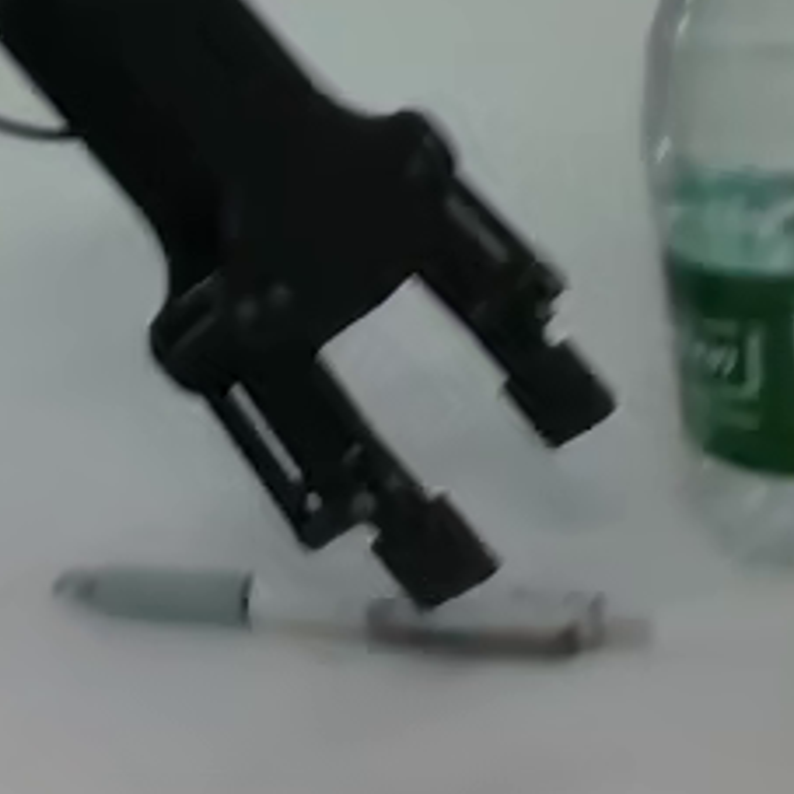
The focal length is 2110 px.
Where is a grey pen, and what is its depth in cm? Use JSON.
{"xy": [515, 624], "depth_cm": 48.0}
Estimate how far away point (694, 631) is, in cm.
47.6
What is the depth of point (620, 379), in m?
0.576
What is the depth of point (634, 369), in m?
0.580
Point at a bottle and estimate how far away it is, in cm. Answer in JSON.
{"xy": [781, 82], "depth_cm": 43.6}
